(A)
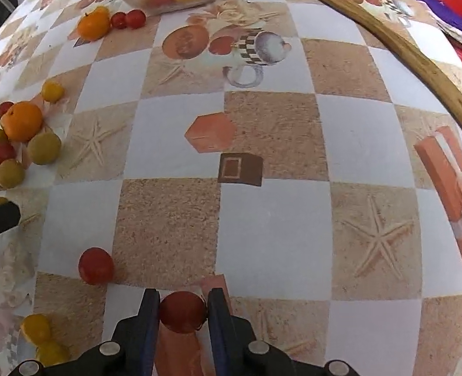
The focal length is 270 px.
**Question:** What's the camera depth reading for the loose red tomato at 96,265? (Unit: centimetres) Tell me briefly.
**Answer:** About 12.7 centimetres from the camera.

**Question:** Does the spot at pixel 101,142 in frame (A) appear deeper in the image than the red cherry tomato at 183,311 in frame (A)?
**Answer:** yes

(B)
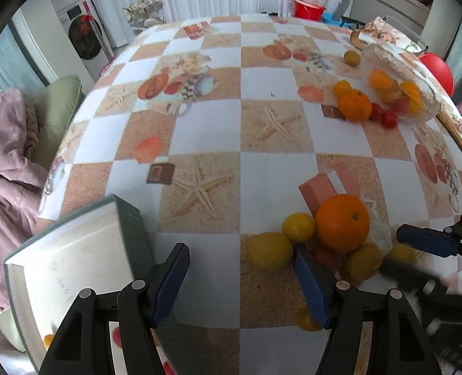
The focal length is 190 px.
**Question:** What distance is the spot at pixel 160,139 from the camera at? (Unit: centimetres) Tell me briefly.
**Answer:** Maybe 16.8 centimetres.

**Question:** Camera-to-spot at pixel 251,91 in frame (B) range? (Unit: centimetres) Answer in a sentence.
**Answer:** That's 18.5 centimetres.

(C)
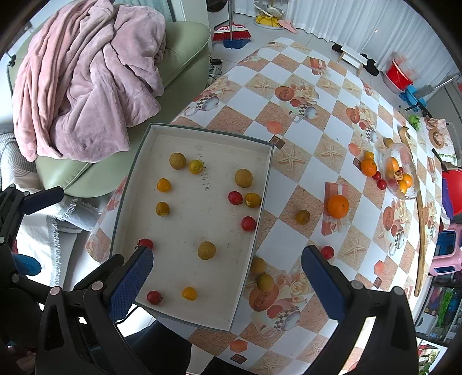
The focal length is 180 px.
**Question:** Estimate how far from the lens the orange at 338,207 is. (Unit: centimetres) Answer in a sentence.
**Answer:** It's roughly 23.4 centimetres from the lens.

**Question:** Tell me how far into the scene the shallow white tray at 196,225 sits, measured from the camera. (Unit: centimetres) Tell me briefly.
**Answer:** 26.1 centimetres or so.

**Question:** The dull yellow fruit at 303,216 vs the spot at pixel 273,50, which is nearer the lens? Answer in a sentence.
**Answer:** The dull yellow fruit at 303,216 is nearer.

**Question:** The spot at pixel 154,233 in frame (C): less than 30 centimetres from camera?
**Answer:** yes

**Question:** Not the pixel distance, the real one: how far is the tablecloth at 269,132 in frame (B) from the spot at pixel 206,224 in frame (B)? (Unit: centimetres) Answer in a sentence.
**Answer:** They're about 9.4 centimetres apart.

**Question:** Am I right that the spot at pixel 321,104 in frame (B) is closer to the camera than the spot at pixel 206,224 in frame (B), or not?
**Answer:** no

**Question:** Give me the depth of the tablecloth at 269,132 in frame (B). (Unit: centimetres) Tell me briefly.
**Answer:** Close to 16.1 centimetres.

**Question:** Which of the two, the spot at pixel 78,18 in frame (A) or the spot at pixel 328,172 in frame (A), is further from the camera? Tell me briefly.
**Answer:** The spot at pixel 78,18 in frame (A), I'd say.

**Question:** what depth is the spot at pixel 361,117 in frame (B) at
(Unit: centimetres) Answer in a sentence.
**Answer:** Its depth is about 14.9 centimetres.

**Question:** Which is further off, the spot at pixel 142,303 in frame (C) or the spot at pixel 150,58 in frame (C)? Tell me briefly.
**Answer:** Farther: the spot at pixel 150,58 in frame (C)

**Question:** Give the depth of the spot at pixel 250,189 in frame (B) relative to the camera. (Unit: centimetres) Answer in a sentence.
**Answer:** That's 14.1 centimetres.

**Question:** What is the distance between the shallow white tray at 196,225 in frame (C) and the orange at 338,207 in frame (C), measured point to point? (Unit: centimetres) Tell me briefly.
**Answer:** Somewhere around 21.9 centimetres.

